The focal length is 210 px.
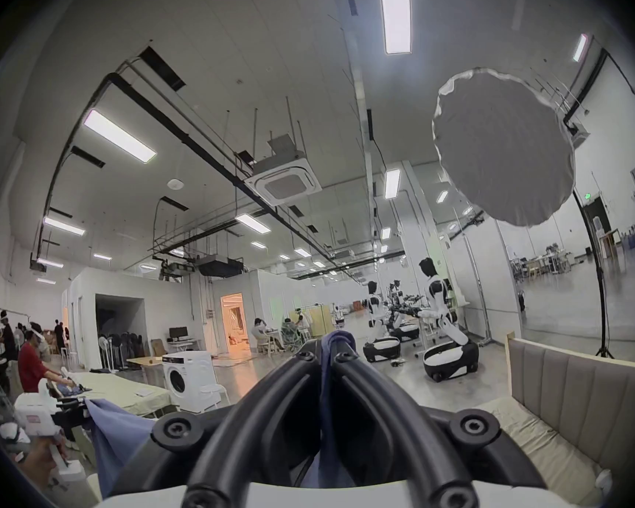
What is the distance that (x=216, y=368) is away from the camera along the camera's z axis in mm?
4805

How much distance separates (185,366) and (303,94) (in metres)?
5.246

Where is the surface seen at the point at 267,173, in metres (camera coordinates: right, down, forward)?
(-0.779, -1.233, 3.013)

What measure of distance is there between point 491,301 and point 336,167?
557.0cm

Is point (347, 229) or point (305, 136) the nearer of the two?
point (305, 136)

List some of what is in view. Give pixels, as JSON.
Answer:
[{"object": "shirt", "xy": [327, 392]}, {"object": "padded beige bench", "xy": [582, 385]}, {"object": "round diffuser", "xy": [502, 152]}]

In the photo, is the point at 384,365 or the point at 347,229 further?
the point at 347,229

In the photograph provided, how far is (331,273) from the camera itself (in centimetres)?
871.9

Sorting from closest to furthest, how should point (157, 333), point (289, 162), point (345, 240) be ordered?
point (289, 162)
point (157, 333)
point (345, 240)

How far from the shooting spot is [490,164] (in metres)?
0.742

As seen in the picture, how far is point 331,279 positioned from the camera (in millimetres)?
8621

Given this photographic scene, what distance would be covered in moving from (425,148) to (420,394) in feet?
21.982

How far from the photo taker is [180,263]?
693.9 cm

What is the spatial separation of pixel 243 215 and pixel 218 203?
9.756ft

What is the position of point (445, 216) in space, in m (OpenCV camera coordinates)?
(5.620, -1.648, 8.065)

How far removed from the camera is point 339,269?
27.900 ft

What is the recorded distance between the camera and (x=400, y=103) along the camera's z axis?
3.865 m

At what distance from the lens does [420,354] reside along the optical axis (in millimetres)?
3206
